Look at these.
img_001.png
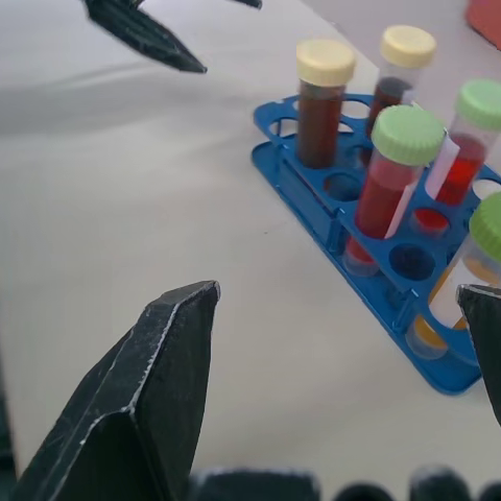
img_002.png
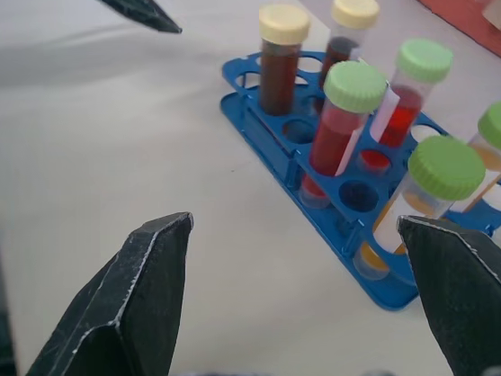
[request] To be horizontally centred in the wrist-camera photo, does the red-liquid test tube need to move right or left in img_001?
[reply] Left
